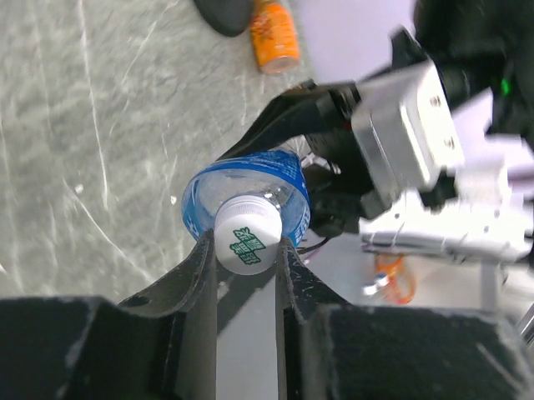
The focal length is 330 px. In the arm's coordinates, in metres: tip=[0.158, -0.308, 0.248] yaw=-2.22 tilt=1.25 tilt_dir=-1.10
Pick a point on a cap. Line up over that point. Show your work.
Cap: pixel (247, 232)
Spot straight below the gripper: (54, 243)
Gap right in the image ≈ -0.007 m, after correcting for the viewing angle (in raw pixels, the point is right of the landing spot)
Gap up in the image ≈ 0.002 m
Image right, in the arm's axes = (cos(yaw), sin(yaw)) = (cos(-2.22), sin(-2.22)) = (-0.605, -0.797)
Image up, in the arm's axes = (-sin(yaw), cos(yaw)) = (0.797, -0.605)
Move = gap right × image right + gap up × image up = -0.007 × (-0.605, -0.797) + 0.002 × (0.797, -0.605) = (0.006, 0.004) m
New position = tip + move = (0.158, -0.308) + (0.006, 0.004) = (0.164, -0.304) m
Distance to move = √(0.006² + 0.004²) = 0.007 m
Lined up already (within 0.02 m)? 0.007 < 0.02, so yes
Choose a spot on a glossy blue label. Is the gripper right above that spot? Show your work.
Glossy blue label: pixel (279, 162)
Spot straight below the gripper: (54, 243)
Gap right in the image ≈ 0.038 m
Gap up in the image ≈ 0.046 m
Image right, in the arm's axes = (cos(yaw), sin(yaw)) = (cos(-2.22), sin(-2.22)) = (-0.605, -0.797)
Image up, in the arm's axes = (-sin(yaw), cos(yaw)) = (0.797, -0.605)
Move = gap right × image right + gap up × image up = 0.038 × (-0.605, -0.797) + 0.046 × (0.797, -0.605) = (0.014, -0.058) m
New position = tip + move = (0.158, -0.308) + (0.014, -0.058) = (0.172, -0.366) m
Distance to move = √(0.014² + (-0.058)²) = 0.060 m
Lined up (within 0.02 m)? 0.060 ≥ 0.02, so no
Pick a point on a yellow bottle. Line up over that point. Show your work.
Yellow bottle: pixel (273, 31)
Spot straight below the gripper: (54, 243)
Gap right in the image ≈ 0.239 m
Gap up in the image ≈ 0.319 m
Image right, in the arm's axes = (cos(yaw), sin(yaw)) = (cos(-2.22), sin(-2.22)) = (-0.605, -0.797)
Image up, in the arm's axes = (-sin(yaw), cos(yaw)) = (0.797, -0.605)
Move = gap right × image right + gap up × image up = 0.239 × (-0.605, -0.797) + 0.319 × (0.797, -0.605) = (0.110, -0.383) m
New position = tip + move = (0.158, -0.308) + (0.110, -0.383) = (0.268, -0.691) m
Distance to move = √(0.110² + (-0.383)²) = 0.398 m
Lined up already (within 0.02 m)? 0.398 ≥ 0.02, so no
